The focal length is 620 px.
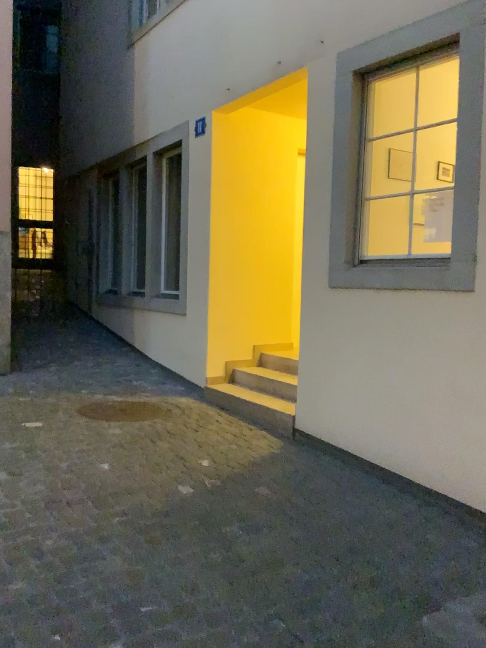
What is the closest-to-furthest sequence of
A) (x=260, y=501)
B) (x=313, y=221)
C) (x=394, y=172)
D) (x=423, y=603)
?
(x=423, y=603) → (x=260, y=501) → (x=313, y=221) → (x=394, y=172)

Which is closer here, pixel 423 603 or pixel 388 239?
pixel 423 603

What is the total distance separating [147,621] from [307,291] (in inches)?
101

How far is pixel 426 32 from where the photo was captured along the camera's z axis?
348cm

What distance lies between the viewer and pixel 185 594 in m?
2.43

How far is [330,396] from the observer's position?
4210mm

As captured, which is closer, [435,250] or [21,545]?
[21,545]

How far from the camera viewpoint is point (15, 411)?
4.59 m

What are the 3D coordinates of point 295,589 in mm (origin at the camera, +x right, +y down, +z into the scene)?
(213, 1073, 2546)

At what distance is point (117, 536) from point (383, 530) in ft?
4.26

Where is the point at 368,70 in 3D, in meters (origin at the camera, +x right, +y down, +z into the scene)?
(0.80, -1.61, 3.90)

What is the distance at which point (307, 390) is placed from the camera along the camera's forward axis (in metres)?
4.46

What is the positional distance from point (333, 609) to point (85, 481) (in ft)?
5.13

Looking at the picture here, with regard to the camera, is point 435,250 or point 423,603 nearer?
point 423,603

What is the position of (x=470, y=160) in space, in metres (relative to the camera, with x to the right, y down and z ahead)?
(1.21, -0.87, 3.28)

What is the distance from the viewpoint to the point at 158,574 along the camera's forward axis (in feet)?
8.39

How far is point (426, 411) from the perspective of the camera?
3553 mm

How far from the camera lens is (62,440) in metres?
4.02

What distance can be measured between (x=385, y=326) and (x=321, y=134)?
1.38m

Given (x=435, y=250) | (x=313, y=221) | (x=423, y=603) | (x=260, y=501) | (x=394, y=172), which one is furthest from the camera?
(x=394, y=172)

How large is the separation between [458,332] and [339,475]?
1.14 m

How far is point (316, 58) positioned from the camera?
4.23 metres

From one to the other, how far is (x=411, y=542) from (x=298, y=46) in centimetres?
338
